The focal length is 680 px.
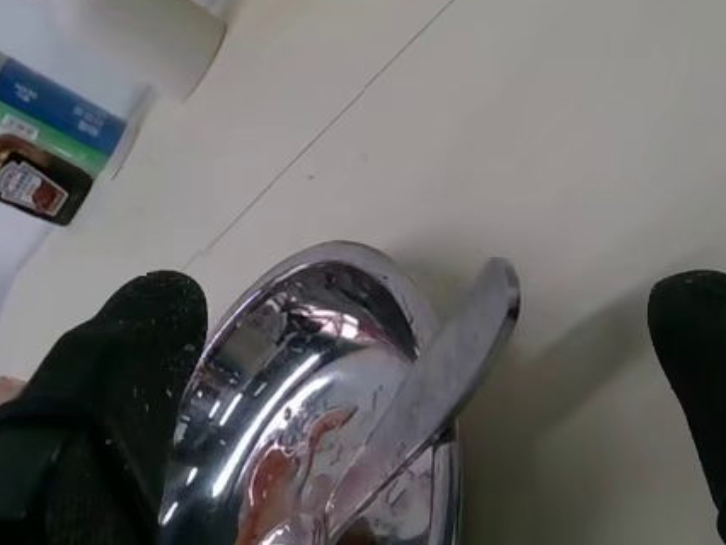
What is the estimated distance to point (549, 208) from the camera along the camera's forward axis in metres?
0.144

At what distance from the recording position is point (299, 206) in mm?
263

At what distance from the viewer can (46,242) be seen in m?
0.855

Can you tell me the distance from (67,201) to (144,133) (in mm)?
175

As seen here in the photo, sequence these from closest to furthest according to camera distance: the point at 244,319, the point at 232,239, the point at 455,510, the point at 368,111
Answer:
the point at 455,510
the point at 244,319
the point at 368,111
the point at 232,239

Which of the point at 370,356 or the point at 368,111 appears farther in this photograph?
the point at 368,111

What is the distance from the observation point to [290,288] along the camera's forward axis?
18.3cm

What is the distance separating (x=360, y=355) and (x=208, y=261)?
165mm

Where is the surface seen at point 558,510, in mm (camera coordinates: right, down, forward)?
(31, 38, 108)

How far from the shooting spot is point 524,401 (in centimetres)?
12.5

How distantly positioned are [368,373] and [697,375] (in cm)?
9.8

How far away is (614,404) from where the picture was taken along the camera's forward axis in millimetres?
110

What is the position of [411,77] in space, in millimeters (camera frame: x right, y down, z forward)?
(17, -68, 233)

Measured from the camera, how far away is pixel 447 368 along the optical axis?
0.359 feet

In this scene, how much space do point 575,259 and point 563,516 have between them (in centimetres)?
4.9

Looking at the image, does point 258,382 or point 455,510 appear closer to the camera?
point 455,510

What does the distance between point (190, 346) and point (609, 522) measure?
0.067 metres

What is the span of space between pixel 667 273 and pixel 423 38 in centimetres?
15.4

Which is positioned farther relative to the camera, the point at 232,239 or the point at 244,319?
the point at 232,239

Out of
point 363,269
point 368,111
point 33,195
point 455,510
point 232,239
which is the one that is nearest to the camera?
point 455,510

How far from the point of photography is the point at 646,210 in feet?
0.404

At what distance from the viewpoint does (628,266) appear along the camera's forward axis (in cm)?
12.1

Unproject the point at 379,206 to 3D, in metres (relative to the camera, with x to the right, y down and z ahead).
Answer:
(0.005, -0.021, 0.211)
